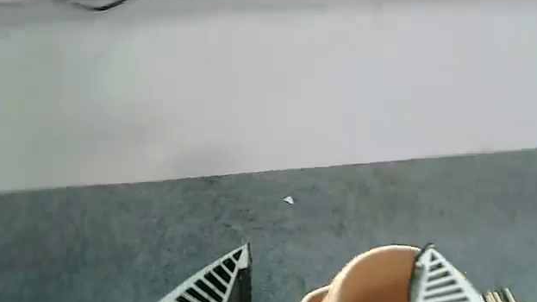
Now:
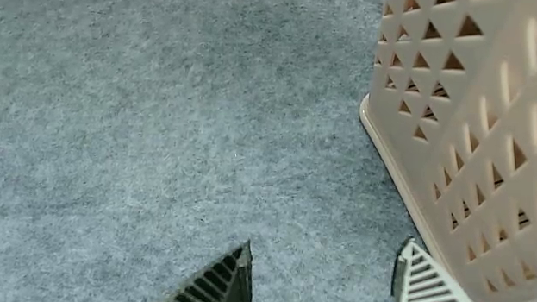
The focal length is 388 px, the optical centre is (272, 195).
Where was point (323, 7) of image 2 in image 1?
[264, 283]
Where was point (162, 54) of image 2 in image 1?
out of view
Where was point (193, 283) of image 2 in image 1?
on the gripper
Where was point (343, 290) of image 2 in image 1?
out of view
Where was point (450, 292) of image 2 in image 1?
on the gripper
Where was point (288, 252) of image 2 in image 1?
out of view
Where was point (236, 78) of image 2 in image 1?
out of view
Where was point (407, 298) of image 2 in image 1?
on the gripper
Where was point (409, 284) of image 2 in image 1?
on the gripper
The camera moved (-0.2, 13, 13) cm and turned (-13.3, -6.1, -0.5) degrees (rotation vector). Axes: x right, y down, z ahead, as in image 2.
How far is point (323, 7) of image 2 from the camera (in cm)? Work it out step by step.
Match in image 1: (264, 283)
Lens distortion: small
With the camera's turn undone = (264, 283) rotated by (13.3, 6.1, 0.5) degrees = (305, 192)
Shift in y = 192 - 7 = 185 px
Pixels from centre = 192 - 195 = -3 px
Depth = (focal length · move down - pixels from centre · move ahead) / shift = (388 · 13 - (-3) · 13) / 185 = (5044 - (-39)) / 185 = 5083 / 185 = 27.5 cm
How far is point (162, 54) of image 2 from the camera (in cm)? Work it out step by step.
Match in image 1: out of view, so can't triangulate
Depth by eye ≈ 27.8 cm
